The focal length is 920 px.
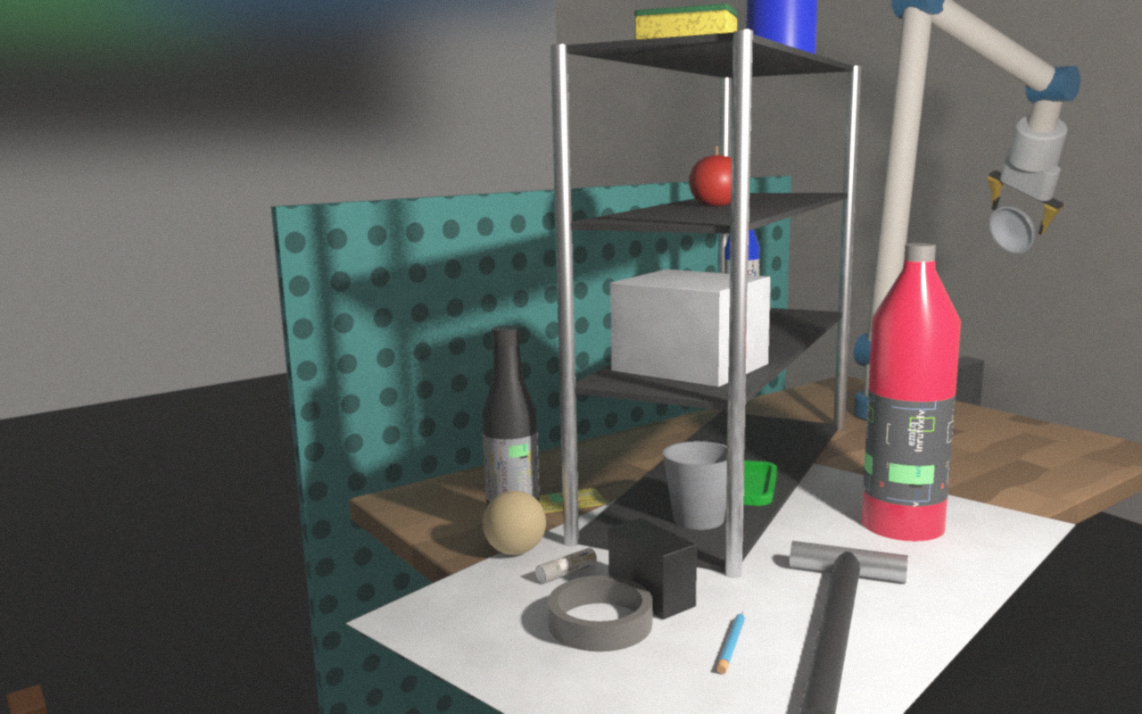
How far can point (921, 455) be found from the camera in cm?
96.4

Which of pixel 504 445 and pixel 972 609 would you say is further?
pixel 504 445

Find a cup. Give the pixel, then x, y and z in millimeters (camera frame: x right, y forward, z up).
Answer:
[697,483], at (135, 993, -135)

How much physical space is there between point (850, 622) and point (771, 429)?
571mm

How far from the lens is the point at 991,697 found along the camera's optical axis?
6.922ft

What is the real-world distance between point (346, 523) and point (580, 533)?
445mm

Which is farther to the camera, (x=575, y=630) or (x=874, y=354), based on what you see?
(x=874, y=354)

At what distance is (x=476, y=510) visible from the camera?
1.102 m

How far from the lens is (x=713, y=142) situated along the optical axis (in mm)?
4588

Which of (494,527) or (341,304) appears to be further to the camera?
(341,304)

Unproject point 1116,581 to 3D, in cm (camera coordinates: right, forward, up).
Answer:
(155.5, 263.6, -63.9)

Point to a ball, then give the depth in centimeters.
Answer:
(514,522), 94.4 centimeters

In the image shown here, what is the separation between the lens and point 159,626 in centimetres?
251.4

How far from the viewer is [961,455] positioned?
1.247m

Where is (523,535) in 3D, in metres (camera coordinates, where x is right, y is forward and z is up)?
(-0.049, 0.947, -0.183)

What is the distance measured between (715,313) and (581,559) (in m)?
0.282

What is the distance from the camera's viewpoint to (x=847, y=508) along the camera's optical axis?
1.078m

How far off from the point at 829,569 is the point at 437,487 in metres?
0.502

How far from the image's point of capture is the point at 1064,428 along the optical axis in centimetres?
134.7
